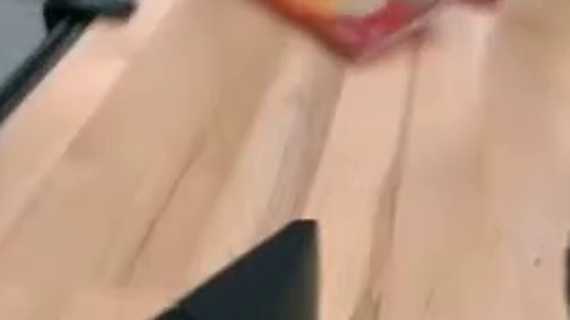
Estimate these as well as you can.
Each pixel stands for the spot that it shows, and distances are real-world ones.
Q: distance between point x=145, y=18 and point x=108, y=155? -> 14.8 centimetres
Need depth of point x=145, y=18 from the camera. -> 51.1 centimetres
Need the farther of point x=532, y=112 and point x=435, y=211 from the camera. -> point x=532, y=112
